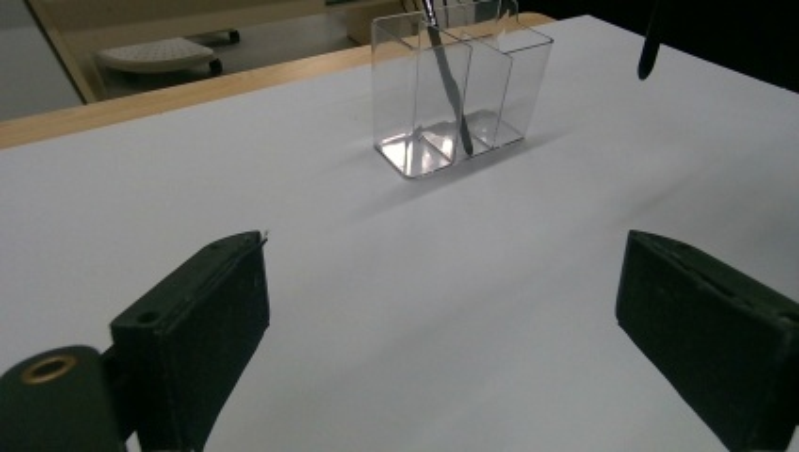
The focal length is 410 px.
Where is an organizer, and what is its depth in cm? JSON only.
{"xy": [458, 61], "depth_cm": 26.5}
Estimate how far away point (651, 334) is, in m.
0.085
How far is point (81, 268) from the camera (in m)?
0.245
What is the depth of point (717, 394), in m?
0.070
